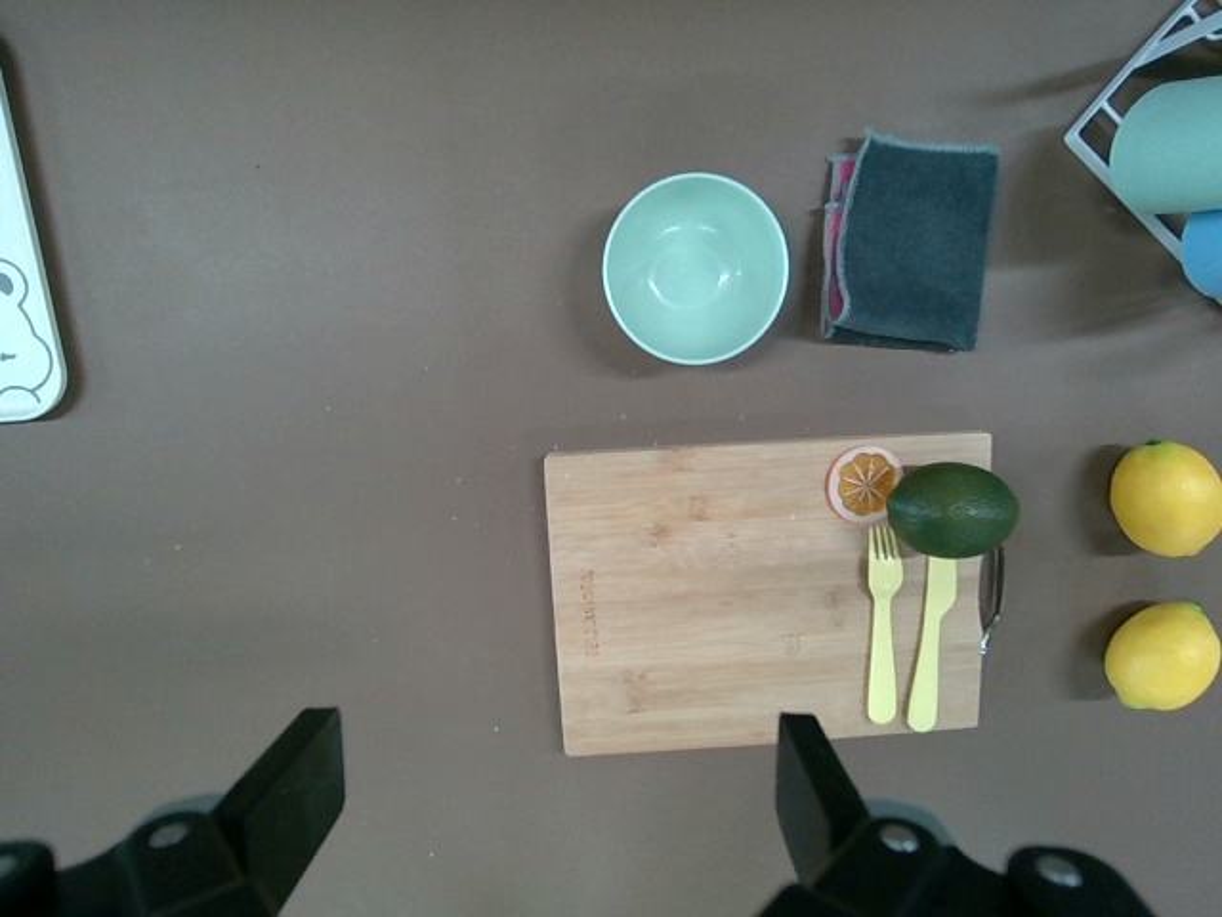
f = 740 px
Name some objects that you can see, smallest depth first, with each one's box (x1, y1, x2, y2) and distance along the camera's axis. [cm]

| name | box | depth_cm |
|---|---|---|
| green avocado | [886, 462, 1020, 558] | 49.0 |
| dark teal cloth | [823, 132, 999, 352] | 50.4 |
| mint green bowl | [603, 174, 789, 365] | 51.1 |
| yellow lemon | [1109, 441, 1222, 558] | 51.2 |
| white tray | [0, 76, 67, 422] | 51.9 |
| yellow lemon | [1104, 602, 1222, 711] | 53.3 |
| dried orange slice | [827, 445, 903, 523] | 53.7 |
| yellow fork | [867, 525, 903, 724] | 54.4 |
| wooden cutting board | [544, 432, 991, 755] | 55.3 |
| yellow knife | [907, 556, 957, 732] | 55.6 |

